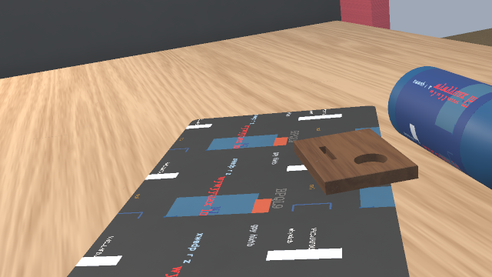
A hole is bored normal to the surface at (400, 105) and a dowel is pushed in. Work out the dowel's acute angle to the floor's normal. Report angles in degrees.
75

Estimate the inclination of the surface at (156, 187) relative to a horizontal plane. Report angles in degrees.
0

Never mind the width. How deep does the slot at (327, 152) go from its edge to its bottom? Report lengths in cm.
0.7

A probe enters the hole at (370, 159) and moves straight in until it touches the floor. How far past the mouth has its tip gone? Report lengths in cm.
0.7

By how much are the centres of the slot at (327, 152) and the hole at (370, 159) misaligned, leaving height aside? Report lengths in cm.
4.3

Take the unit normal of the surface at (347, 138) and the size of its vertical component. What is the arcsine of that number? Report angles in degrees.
90

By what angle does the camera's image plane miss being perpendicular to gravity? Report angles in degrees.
72

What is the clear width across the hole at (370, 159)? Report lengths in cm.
2.8

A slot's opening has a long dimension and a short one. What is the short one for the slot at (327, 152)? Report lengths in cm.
0.7

